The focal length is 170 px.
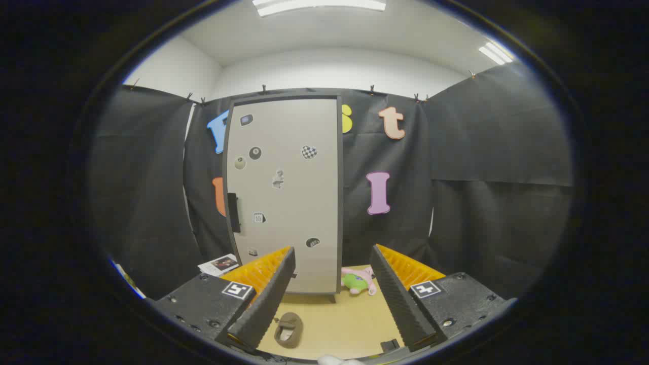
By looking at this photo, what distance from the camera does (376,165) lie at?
1023 mm

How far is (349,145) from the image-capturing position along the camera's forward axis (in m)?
1.004

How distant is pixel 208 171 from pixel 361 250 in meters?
1.225

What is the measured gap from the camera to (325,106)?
45.4 centimetres

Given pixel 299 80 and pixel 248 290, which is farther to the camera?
pixel 299 80

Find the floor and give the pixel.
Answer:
(345, 324)

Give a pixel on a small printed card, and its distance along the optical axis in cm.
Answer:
(219, 264), 67.2 cm

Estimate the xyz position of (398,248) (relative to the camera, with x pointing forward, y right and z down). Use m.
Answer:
(1.076, 0.499, 0.496)

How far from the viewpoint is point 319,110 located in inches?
17.87

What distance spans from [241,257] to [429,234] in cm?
123.0

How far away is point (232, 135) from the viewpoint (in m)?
0.450

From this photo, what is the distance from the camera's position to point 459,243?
2.530 ft

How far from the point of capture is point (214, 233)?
87.9 cm

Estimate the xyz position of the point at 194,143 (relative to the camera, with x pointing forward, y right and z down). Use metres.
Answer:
(0.868, -0.993, -0.386)

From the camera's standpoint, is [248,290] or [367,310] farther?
[367,310]

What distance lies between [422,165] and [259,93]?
1.323 m

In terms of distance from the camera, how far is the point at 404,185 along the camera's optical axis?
3.396 feet

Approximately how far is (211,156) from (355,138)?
0.986 meters

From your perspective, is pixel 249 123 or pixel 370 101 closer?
pixel 249 123
